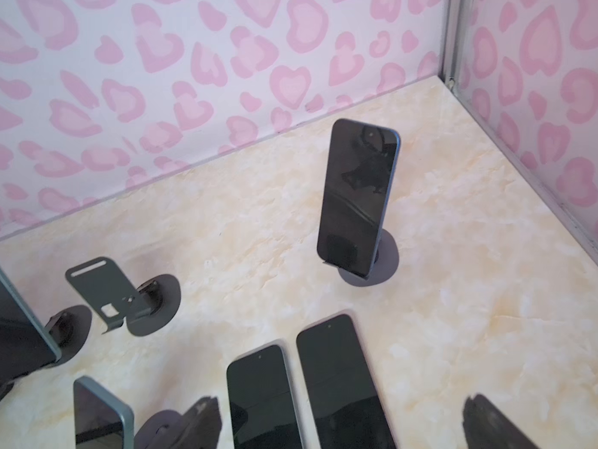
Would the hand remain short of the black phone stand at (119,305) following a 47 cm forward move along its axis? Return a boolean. false
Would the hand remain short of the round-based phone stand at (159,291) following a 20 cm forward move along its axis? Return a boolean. true
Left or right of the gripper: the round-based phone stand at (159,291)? left
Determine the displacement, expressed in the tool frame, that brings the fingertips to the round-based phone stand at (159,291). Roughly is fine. 26 cm to the left, 15 cm down, 29 cm forward
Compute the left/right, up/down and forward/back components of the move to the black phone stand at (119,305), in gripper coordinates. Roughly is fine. 26 cm to the left, 13 cm down, 22 cm forward
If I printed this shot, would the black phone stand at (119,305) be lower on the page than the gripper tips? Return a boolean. false
